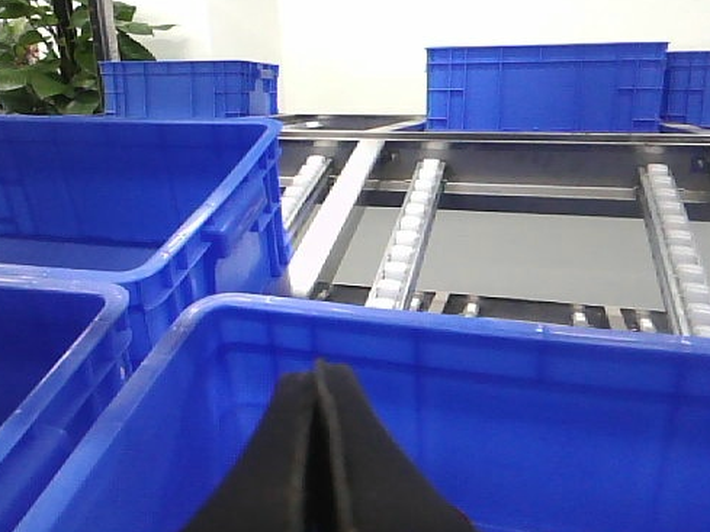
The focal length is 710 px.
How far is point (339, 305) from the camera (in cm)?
44.0
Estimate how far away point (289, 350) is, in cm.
45.3
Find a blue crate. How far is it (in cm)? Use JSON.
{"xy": [559, 86], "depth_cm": 135.5}
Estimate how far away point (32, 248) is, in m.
0.878
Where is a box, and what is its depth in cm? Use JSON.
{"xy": [140, 89], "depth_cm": 189.5}
